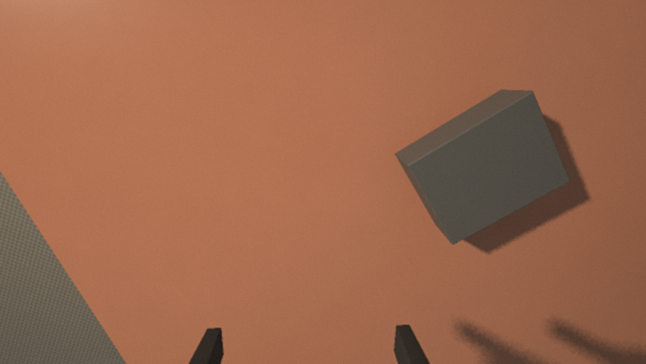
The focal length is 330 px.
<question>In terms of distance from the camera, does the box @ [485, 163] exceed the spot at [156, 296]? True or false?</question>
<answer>False</answer>
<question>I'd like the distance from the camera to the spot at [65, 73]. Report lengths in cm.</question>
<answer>Around 20.7 cm.</answer>
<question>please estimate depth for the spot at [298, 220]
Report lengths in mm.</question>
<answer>Around 239 mm.</answer>
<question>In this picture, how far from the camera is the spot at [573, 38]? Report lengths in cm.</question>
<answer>The spot at [573, 38] sits about 20.7 cm away.</answer>
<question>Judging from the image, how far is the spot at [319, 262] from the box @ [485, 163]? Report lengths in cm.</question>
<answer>Just about 13.5 cm.</answer>
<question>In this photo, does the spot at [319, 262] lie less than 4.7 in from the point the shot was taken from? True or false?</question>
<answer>False</answer>
